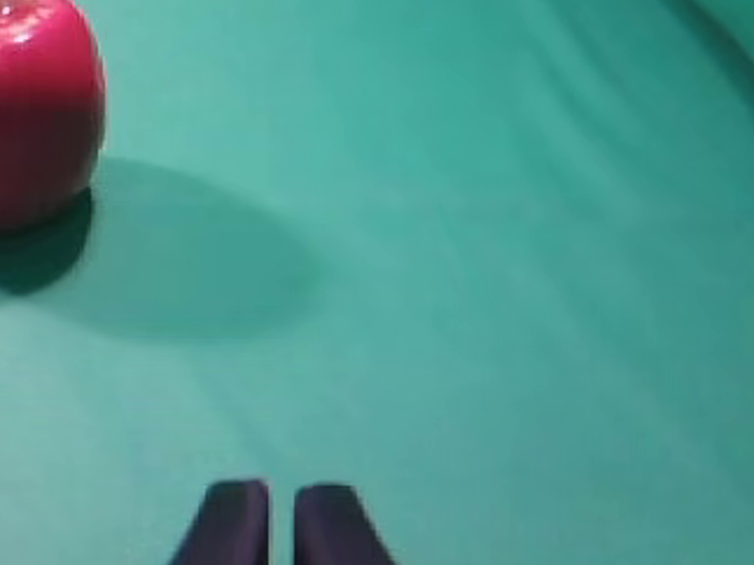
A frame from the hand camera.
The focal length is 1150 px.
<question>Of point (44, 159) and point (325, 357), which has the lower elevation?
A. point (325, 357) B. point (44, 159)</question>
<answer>A. point (325, 357)</answer>
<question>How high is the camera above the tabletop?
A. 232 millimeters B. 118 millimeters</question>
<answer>A. 232 millimeters</answer>
